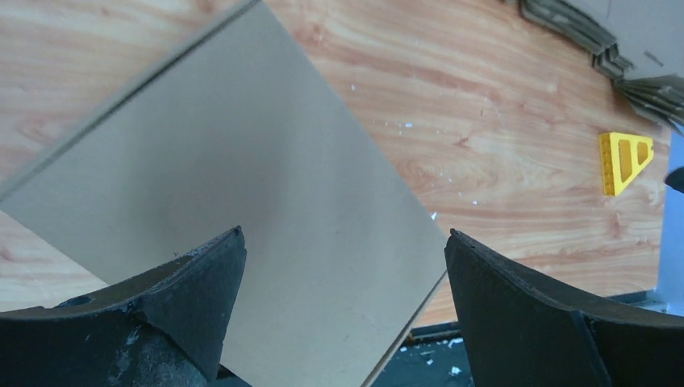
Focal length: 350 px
Input: Is distance camera to the spot at 113,52 smaller than 50 cm? Answer in JSON.
Output: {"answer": true}
Input: Is distance camera to the spot at 597,328 smaller than 4.6 cm? Answer in JSON.
Output: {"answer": false}
Input: Is distance camera to the spot at 134,87 smaller than 9 cm? Answer in JSON.
Output: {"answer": false}
Input: Is distance camera to the spot at 614,317 smaller than 10 cm? Answer in JSON.
Output: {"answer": true}
Input: Is distance camera to the spot at 543,67 smaller than 80 cm? Answer in JSON.
Output: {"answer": true}
Input: Is distance camera to the spot at 536,348 smaller than 6 cm? Answer in JSON.
Output: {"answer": false}
Input: From the camera, how far is the spot at 178,101 in cm? Answer in JSON.
Output: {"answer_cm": 20.1}
Input: What's the as-the-crow-flies distance from the spot at 113,52 to the spot at 597,328 in cm? Answer in JSON.
Output: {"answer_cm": 29.5}
